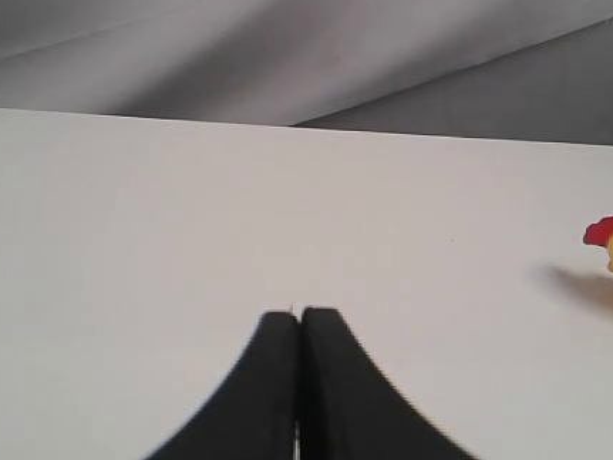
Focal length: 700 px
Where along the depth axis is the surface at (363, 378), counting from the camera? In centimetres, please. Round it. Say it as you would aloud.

nine centimetres

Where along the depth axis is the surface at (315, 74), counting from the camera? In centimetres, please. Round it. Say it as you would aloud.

seventy-nine centimetres

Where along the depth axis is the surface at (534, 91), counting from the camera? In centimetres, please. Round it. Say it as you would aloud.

eighty-five centimetres

